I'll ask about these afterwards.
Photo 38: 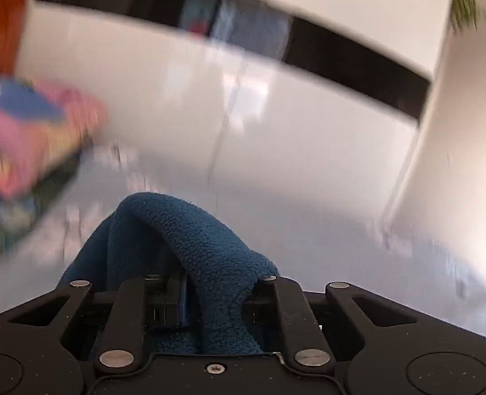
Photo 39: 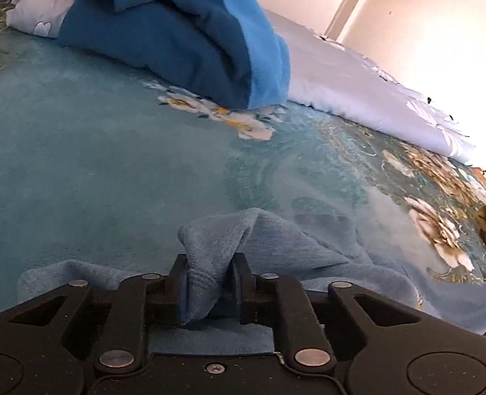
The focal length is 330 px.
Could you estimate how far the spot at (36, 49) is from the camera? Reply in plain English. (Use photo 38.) It's 1.19 meters away.
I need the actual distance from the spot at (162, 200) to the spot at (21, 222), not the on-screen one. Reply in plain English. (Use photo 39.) It comes to 0.12 meters.
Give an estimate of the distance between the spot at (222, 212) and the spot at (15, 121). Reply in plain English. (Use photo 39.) Somewhere around 0.22 meters.
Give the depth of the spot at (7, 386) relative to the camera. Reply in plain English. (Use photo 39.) It's about 0.04 meters away.
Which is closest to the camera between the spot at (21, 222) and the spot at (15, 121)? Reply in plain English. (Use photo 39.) It looks like the spot at (21, 222) is nearer.
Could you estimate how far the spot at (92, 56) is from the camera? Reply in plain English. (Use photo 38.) Close to 1.27 meters.
